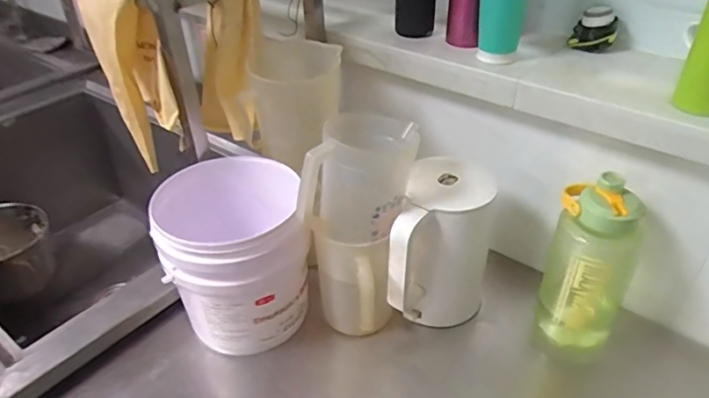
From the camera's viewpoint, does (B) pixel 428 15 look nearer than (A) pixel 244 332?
No

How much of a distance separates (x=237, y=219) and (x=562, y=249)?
46.8 centimetres

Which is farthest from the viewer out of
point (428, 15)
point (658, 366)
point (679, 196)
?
point (428, 15)

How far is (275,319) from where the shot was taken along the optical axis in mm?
780

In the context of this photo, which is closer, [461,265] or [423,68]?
[461,265]

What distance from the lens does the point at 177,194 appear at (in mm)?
770

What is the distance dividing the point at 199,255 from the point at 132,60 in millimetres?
339

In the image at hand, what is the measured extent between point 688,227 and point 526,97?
0.963 feet

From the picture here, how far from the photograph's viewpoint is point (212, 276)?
2.320 ft

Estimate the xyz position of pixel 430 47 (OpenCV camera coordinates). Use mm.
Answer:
(133, -266, 936)

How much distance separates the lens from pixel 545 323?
33.08 inches

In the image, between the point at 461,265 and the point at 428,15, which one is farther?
the point at 428,15

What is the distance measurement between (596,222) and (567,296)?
125 mm

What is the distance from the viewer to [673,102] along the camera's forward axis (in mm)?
680

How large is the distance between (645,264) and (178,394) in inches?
28.15

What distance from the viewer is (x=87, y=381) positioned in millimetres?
770

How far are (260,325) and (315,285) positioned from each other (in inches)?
5.52

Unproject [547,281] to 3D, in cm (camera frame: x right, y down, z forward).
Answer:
(28.6, 12.2, 77.4)

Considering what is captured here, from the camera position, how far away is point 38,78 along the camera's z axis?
1501 millimetres

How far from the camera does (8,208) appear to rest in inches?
51.80

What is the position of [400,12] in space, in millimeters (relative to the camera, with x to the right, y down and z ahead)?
(79, -319, 913)

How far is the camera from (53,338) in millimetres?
767

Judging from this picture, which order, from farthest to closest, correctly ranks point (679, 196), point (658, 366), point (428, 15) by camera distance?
point (428, 15), point (658, 366), point (679, 196)
